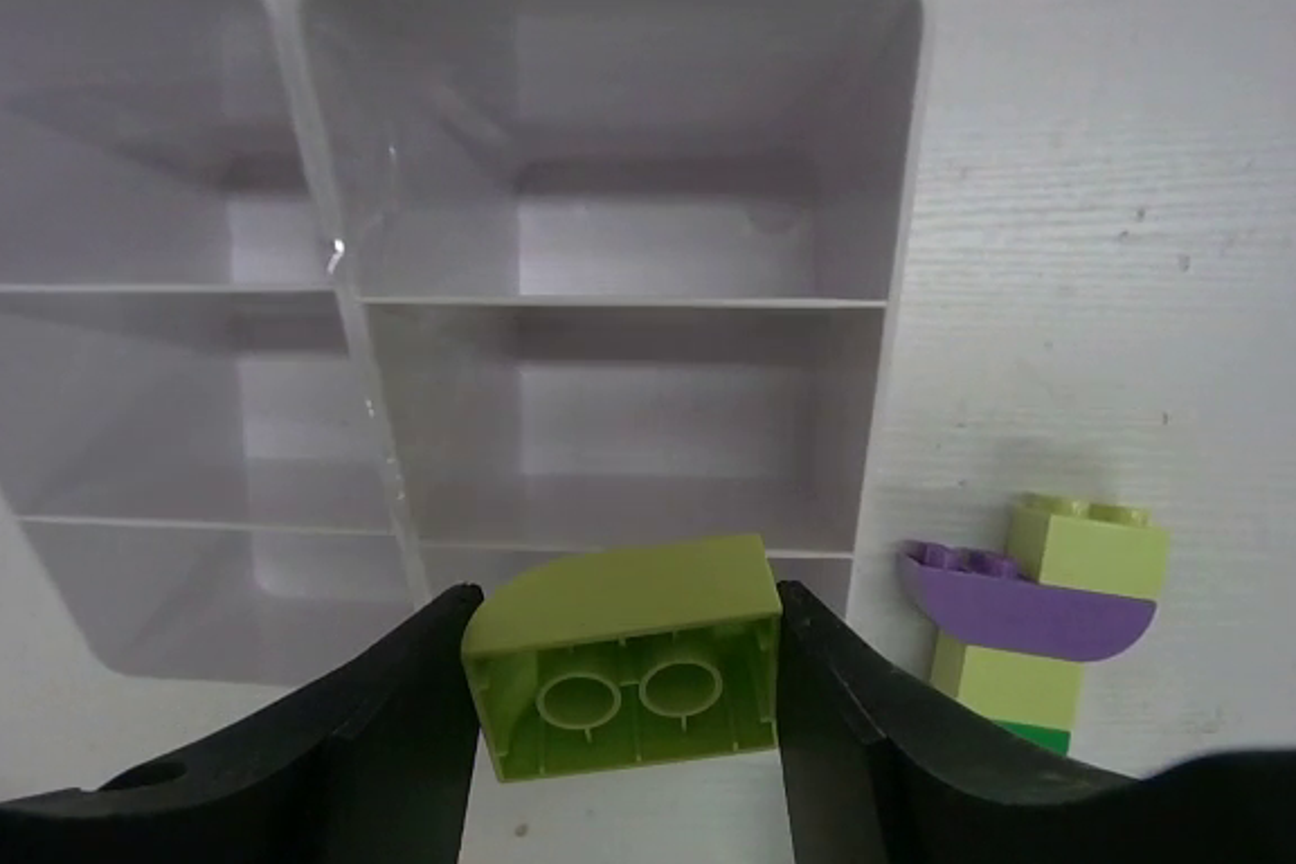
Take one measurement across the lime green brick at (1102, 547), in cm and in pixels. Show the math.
Real size ≈ 4.1 cm
Edge pixels: (1008, 533), (1166, 557)
Size in pixels = sqrt((1166 - 1008)^2 + (557 - 533)^2) = 160 px
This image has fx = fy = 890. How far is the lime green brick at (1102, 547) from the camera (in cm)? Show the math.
Distance from the camera = focal length * real size / size in pixels = 890 * 4.1 / 160 = 22.8 cm
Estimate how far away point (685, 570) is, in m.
0.135
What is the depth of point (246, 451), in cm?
28.3
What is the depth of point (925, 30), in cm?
12.6
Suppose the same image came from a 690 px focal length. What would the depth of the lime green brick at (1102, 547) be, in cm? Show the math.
Distance from the camera = focal length * real size / size in pixels = 690 * 4.1 / 160 = 17.7 cm
